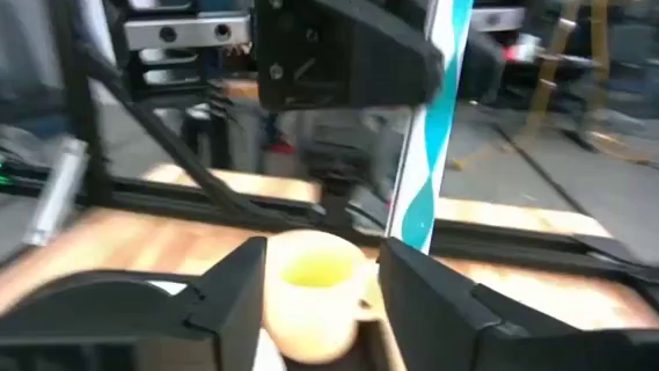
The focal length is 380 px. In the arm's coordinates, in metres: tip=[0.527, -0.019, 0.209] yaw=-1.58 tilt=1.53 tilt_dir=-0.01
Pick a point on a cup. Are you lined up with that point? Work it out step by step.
Cup: at (319, 290)
Going straight down, the gripper lands: below the image
Gap right in the image ≈ 0.011 m
Gap up in the image ≈ 0.142 m
Image right, in the arm's axes = (cos(yaw), sin(yaw)) = (cos(-1.58), sin(-1.58)) = (-0.009, -1.000)
Image up, in the arm's axes = (-sin(yaw), cos(yaw)) = (1.000, -0.009)
Move = gap right × image right + gap up × image up = 0.011 × (-0.009, -1.000) + 0.142 × (1.000, -0.009) = (0.142, -0.012) m
Goal = tip + move = (0.527, -0.019) + (0.142, -0.012) = (0.669, -0.031) m
Length of the move = √(0.142² + (-0.012)²) = 0.143 m
Lined up (within 0.02 m)? 0.143 ≥ 0.02, so no
